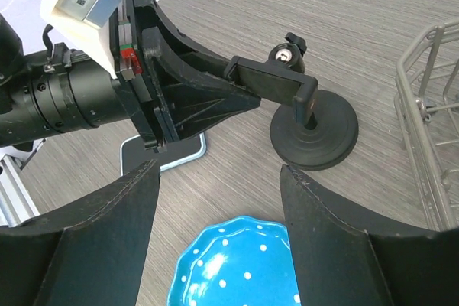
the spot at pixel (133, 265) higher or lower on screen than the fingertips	lower
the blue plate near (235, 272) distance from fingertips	26.0 cm
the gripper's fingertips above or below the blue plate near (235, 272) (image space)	above
